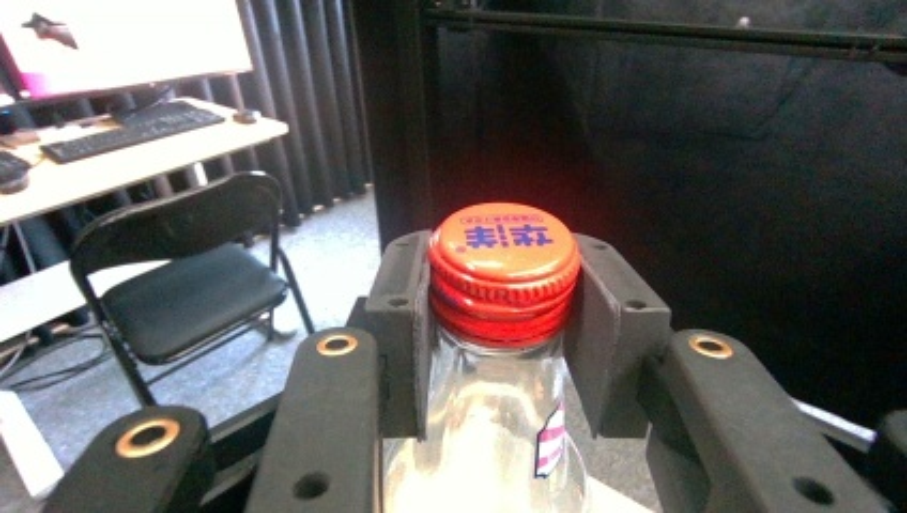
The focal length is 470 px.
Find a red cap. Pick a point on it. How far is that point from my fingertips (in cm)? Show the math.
Where the fingertips would meet: pixel (493, 287), depth ≈ 11.4 cm
Red cap: pixel (501, 249), depth ≈ 9.2 cm
Ahead = object depth - fingertip depth = 9.2 - 11.4 = -2.2 cm
Right of the fingertips ≈ 0.0 cm
Down from the fingertips ≈ -0.9 cm
Distance = sqrt(ahead^2 + right^2 + down^2) = sqrt((-2.2)^2 + 0.0^2 + (-0.9)^2) = 2.4 cm
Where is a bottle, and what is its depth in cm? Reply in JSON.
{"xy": [495, 358], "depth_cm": 9.2}
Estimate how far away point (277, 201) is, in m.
1.075
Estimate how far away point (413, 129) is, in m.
1.311
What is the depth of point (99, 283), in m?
1.446
